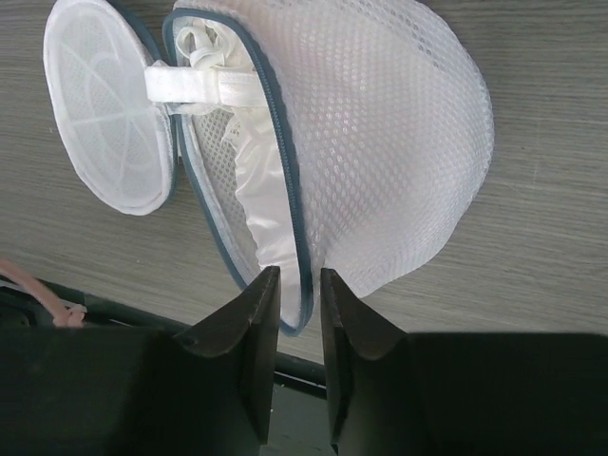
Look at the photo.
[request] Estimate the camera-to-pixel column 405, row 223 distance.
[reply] approximately 0.167 m
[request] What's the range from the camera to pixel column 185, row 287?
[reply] approximately 0.351 m
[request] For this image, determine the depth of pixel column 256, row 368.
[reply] approximately 0.075 m
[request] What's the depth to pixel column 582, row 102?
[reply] approximately 0.202 m
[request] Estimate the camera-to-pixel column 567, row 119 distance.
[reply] approximately 0.207 m
